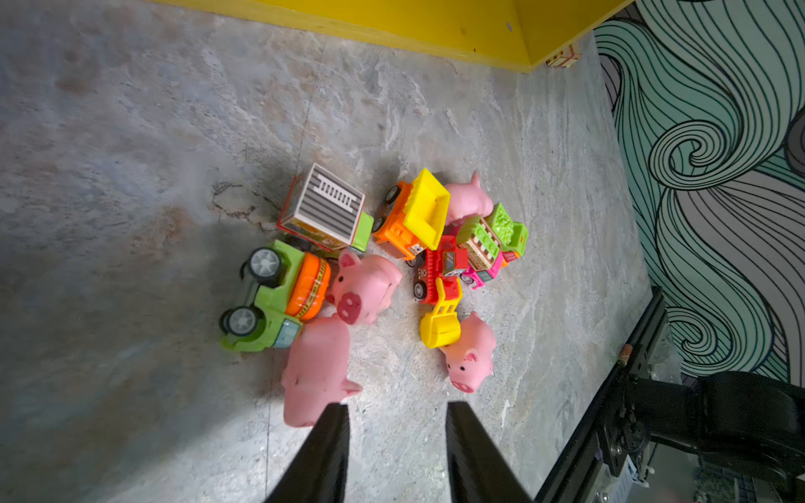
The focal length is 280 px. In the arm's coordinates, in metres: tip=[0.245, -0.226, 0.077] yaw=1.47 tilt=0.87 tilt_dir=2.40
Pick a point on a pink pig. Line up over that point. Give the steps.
Pink pig: pixel (317, 385)
Going straight down, the gripper lands at: (341, 388)
Offset right in the image ~ -0.011 m
Offset up in the image ~ 0.003 m
Image right, in the arm's axes = (cos(yaw), sin(yaw)) = (cos(1.47), sin(1.47)) = (0.101, 0.995)
Image up, in the arm's axes = (-sin(yaw), cos(yaw)) = (-0.995, 0.101)
Move = offset right * image right + offset up * image up = -0.011 * (0.101, 0.995) + 0.003 * (-0.995, 0.101) = (-0.004, -0.011) m
Goal = tip + move = (0.245, -0.226) + (-0.004, -0.011) = (0.241, -0.237) m
Length of the move = sqrt((-0.004)**2 + (-0.011)**2) = 0.012 m
Already lined up (within 0.02 m)? 0.012 < 0.02, so yes
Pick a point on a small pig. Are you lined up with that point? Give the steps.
Small pig: pixel (468, 355)
Going straight down, the gripper lands at: (341, 388)
Offset right in the image ~ 0.089 m
Offset up in the image ~ 0.008 m
Image right, in the arm's axes = (cos(yaw), sin(yaw)) = (cos(1.47), sin(1.47)) = (0.101, 0.995)
Image up, in the arm's axes = (-sin(yaw), cos(yaw)) = (-0.995, 0.101)
Move = offset right * image right + offset up * image up = 0.089 * (0.101, 0.995) + 0.008 * (-0.995, 0.101) = (0.001, 0.089) m
Goal = tip + move = (0.245, -0.226) + (0.001, 0.089) = (0.246, -0.137) m
Length of the move = sqrt(0.001**2 + 0.089**2) = 0.089 m
Lined up (within 0.02 m)? 0.089 >= 0.02, so no
